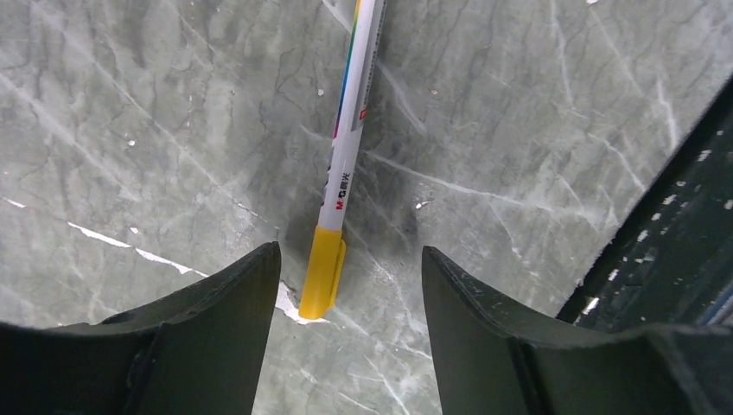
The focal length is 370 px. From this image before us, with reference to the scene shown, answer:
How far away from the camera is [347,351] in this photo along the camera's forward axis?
7.11 inches

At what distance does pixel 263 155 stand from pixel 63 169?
0.078 meters

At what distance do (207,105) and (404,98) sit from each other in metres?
0.076

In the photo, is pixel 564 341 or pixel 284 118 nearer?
pixel 564 341

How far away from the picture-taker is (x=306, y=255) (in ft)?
0.536

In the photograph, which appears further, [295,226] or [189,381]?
[295,226]

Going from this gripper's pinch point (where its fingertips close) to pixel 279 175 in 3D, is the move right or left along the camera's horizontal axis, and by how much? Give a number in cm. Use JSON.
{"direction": "left", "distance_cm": 2.9}

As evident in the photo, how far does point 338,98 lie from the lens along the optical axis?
0.475 feet

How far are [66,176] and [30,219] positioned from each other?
0.025m

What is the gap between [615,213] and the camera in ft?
0.553

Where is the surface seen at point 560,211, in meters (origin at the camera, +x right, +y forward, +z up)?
(0.087, 0.166, -0.001)

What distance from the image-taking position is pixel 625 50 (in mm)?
146

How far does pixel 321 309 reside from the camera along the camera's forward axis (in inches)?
6.41

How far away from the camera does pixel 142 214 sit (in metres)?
0.152

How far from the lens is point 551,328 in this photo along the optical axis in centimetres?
7.1

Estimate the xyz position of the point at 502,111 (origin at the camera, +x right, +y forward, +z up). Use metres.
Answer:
(0.055, 0.150, 0.040)

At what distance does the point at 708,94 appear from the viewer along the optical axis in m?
0.154

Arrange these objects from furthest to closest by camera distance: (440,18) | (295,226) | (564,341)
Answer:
(295,226) > (440,18) > (564,341)

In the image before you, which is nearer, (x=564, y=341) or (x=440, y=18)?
(x=564, y=341)

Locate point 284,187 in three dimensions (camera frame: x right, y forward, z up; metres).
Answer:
(-0.033, 0.153, 0.009)

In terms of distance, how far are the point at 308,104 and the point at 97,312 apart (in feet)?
0.432

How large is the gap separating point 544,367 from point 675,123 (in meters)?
0.164

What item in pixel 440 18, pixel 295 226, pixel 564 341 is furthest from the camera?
pixel 295 226

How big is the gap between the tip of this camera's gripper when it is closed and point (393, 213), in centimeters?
2.7

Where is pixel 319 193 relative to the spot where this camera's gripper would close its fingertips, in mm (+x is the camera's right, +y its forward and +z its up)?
(-13, 6, 24)

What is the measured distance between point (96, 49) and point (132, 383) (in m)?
0.128

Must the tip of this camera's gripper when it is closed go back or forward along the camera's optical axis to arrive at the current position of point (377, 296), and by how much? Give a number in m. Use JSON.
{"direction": "forward", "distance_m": 0.023}
